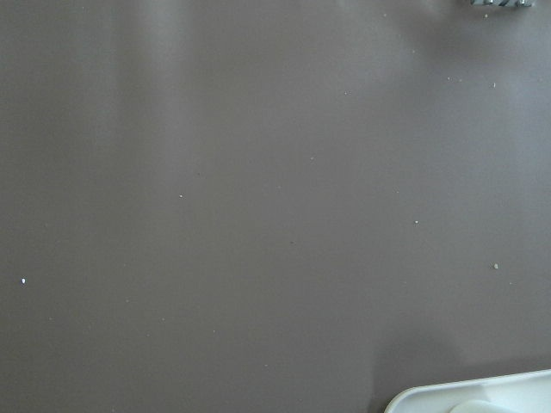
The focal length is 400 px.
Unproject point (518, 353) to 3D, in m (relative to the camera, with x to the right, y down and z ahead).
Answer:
(0.208, 0.124, 0.341)

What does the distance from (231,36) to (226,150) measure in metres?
0.107

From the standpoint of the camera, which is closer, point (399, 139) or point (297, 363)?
point (297, 363)

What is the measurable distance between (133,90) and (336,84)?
179 millimetres

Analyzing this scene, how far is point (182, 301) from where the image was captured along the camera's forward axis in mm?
323

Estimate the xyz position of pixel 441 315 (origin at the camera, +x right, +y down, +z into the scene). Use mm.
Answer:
(140, 91, 340)

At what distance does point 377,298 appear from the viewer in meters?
0.338

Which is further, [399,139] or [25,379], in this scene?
[399,139]

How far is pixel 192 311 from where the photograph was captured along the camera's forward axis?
0.322m

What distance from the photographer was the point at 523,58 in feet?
1.268

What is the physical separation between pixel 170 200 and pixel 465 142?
27.0 cm

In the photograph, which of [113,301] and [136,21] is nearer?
[113,301]

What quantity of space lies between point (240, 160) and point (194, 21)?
0.136 metres

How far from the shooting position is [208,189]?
1.112 feet

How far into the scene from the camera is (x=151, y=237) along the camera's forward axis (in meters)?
0.329

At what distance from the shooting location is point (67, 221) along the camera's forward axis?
1.065 feet

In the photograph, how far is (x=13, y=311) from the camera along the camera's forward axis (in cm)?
31.0

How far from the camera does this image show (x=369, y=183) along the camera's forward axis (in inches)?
13.88

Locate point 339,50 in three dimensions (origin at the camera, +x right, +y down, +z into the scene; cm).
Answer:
(5.9, -14.7, 37.0)

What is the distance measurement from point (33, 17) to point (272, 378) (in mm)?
370

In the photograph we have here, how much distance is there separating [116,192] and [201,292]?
0.109 meters
